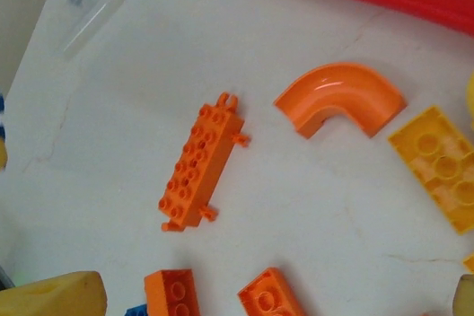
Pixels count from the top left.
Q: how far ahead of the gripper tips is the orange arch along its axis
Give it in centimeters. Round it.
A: 16 cm.
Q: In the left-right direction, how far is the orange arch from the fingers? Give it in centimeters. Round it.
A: 4 cm to the right.
